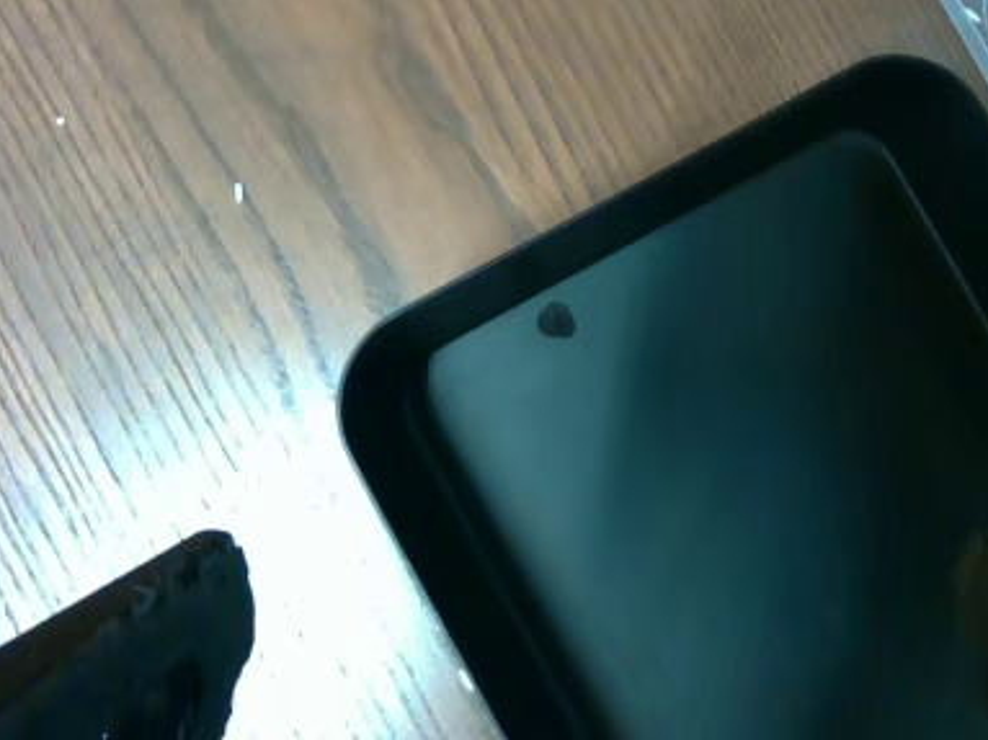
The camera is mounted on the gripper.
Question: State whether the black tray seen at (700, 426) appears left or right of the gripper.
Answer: right

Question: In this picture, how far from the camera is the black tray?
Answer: ~252 mm

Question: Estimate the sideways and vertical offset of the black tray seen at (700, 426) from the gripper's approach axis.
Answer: right by 31 mm, down by 79 mm

